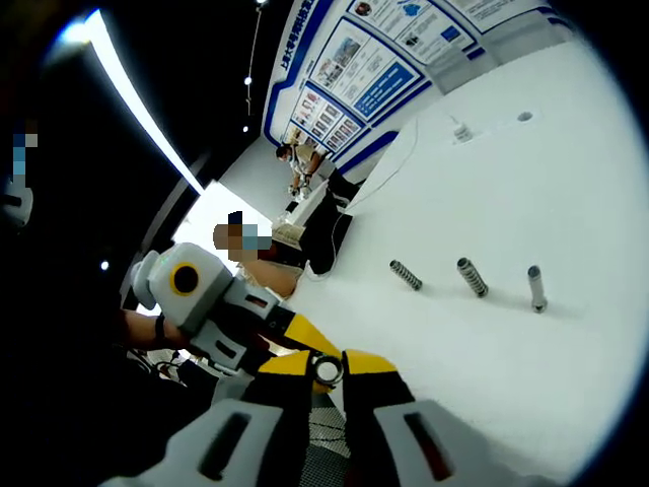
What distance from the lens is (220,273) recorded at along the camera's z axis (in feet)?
0.57

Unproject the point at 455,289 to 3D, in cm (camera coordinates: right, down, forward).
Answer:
(15.2, 4.6, 22.1)

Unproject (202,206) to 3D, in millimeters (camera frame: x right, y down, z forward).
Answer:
(-2696, -958, 3926)

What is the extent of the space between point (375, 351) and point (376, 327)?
0.04 metres

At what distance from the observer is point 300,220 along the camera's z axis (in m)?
2.09

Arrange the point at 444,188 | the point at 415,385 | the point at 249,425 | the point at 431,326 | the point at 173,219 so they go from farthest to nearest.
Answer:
1. the point at 173,219
2. the point at 444,188
3. the point at 431,326
4. the point at 415,385
5. the point at 249,425

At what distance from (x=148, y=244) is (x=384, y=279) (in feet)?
13.99

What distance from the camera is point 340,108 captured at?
8.135 ft

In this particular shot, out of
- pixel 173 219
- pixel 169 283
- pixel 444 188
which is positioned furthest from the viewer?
pixel 173 219

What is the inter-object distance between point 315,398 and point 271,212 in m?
4.43

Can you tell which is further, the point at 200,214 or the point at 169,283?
the point at 200,214

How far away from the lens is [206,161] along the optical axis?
3.48m

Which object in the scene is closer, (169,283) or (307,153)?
(169,283)

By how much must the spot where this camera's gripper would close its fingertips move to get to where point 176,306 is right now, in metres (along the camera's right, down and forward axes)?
(-0.127, -0.017, 0.012)

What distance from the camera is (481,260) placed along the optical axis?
0.21m

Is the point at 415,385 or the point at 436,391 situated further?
the point at 415,385

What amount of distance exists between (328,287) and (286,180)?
4.43 meters

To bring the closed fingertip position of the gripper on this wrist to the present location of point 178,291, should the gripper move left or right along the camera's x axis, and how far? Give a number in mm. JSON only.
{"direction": "left", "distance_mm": 123}

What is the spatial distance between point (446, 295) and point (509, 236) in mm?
109

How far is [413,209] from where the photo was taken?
41.7 centimetres

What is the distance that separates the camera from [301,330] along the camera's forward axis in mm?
141

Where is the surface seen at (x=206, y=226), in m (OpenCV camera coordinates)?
(-2.576, -0.518, 3.964)

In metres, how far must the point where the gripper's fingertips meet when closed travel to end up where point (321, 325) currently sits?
0.32

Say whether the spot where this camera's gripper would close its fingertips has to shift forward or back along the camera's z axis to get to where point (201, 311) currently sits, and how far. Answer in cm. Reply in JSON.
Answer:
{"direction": "forward", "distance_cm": 3.3}

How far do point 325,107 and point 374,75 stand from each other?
1056 millimetres

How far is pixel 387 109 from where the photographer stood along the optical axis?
2101mm

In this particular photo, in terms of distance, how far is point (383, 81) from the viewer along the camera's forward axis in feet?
5.74
